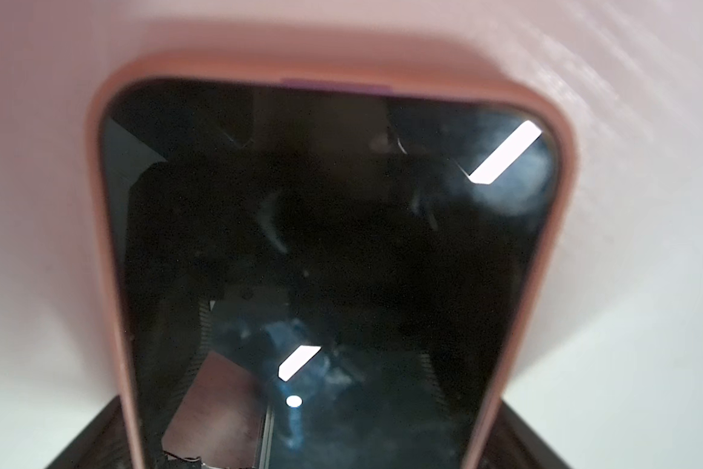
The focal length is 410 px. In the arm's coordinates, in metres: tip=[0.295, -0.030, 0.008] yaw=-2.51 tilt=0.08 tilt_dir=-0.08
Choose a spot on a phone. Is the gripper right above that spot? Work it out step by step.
Phone: pixel (294, 452)
Where the gripper would land: (300, 419)
Gap right in the image ≈ 0.000 m
Gap up in the image ≈ 0.007 m (as if seen from straight overhead; perspective puts the point's pixel below the landing spot)
Image right, in the arm's axes = (cos(yaw), sin(yaw)) = (cos(-2.51), sin(-2.51)) = (-0.807, -0.590)
Image up, in the arm's axes = (-sin(yaw), cos(yaw)) = (0.590, -0.807)
Move = gap right × image right + gap up × image up = 0.000 × (-0.807, -0.590) + 0.007 × (0.590, -0.807) = (0.004, -0.006) m
New position = tip + move = (0.295, -0.030) + (0.004, -0.006) = (0.299, -0.036) m
Distance to move = √(0.004² + (-0.006)²) = 0.007 m
Lined up (within 0.02 m)? 0.007 < 0.02, so yes
